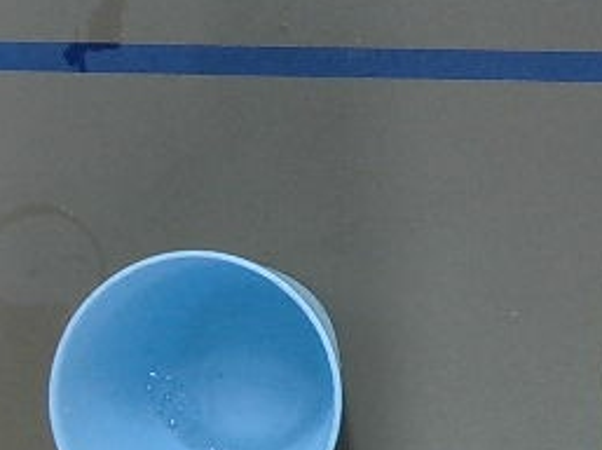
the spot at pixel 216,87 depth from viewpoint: 0.370m
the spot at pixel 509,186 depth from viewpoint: 0.357m
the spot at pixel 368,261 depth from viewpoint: 0.365m
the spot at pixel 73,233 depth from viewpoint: 0.379m
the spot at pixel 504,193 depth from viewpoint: 0.357m
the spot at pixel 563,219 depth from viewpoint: 0.355m
